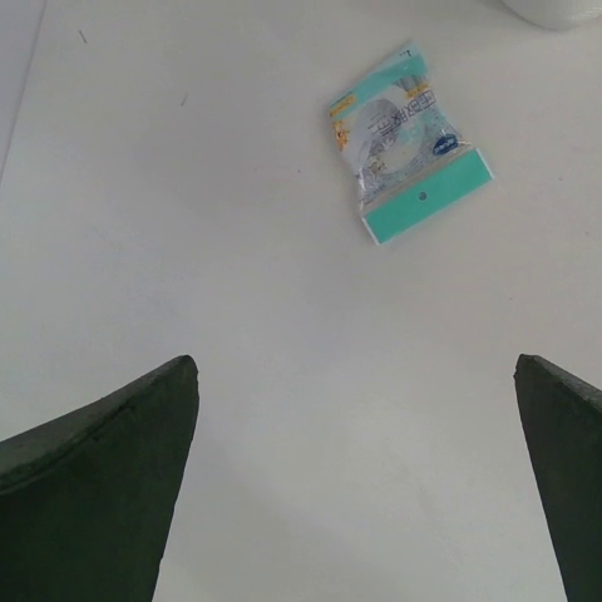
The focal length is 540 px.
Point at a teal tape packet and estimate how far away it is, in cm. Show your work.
Location: (417, 166)
Opposite edges: (360, 82), (436, 211)
Span in the image = √((436 − 360)² + (211 − 82)²) = 150 px
Real span ≈ 8.9 cm
Distance = focal length × real span / span in the image = 540 × 8.9 / 150 = 32.0 cm
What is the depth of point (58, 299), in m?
0.475
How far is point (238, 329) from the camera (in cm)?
39.3
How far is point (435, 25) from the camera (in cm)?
31.0
